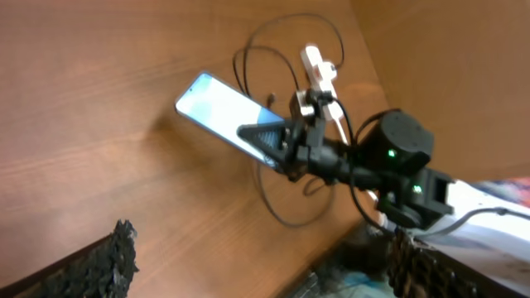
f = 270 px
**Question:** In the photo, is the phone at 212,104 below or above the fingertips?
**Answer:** Above

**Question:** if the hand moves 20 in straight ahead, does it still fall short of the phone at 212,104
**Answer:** Nope

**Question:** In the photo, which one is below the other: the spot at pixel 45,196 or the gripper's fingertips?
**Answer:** The gripper's fingertips

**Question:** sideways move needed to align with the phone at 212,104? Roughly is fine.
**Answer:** Left 3 in

